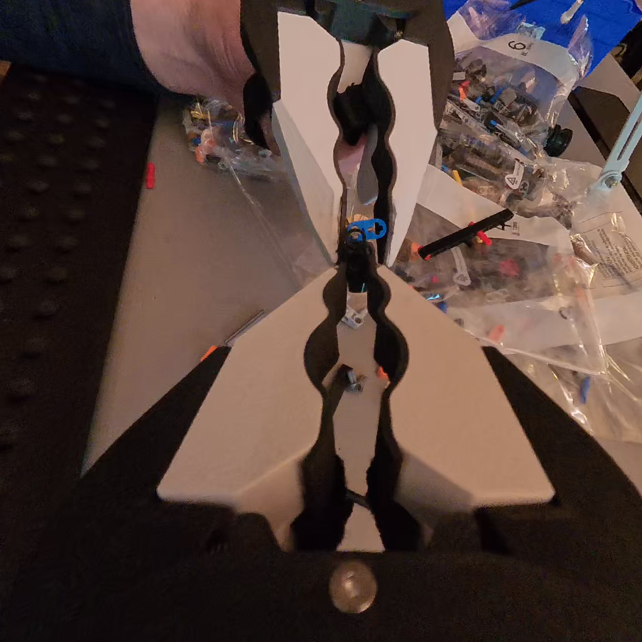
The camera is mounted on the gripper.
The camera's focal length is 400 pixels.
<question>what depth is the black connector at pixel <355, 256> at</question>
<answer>14 centimetres</answer>
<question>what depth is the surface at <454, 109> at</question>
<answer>40 centimetres</answer>
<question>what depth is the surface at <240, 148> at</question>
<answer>32 centimetres</answer>
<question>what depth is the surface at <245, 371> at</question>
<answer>9 centimetres</answer>
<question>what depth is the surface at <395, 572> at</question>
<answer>5 centimetres</answer>
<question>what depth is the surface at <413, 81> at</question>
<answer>17 centimetres</answer>
